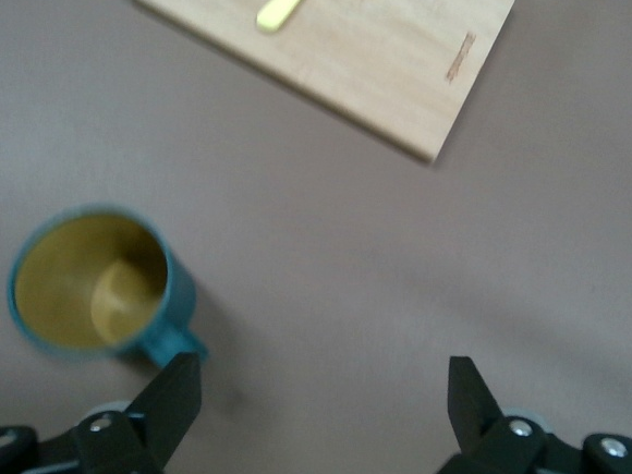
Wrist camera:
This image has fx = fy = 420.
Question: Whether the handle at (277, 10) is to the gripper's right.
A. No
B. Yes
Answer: A

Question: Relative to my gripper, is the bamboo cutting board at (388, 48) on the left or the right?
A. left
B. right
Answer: B

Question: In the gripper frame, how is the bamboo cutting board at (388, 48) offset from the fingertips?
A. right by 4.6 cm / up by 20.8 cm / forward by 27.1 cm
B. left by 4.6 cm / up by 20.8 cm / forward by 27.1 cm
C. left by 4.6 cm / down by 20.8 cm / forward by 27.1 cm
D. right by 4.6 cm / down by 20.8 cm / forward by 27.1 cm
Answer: A

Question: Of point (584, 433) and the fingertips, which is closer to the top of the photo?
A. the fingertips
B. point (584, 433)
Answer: A

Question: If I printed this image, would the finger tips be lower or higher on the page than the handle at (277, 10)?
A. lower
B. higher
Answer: A

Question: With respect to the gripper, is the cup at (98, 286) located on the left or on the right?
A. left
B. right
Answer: A

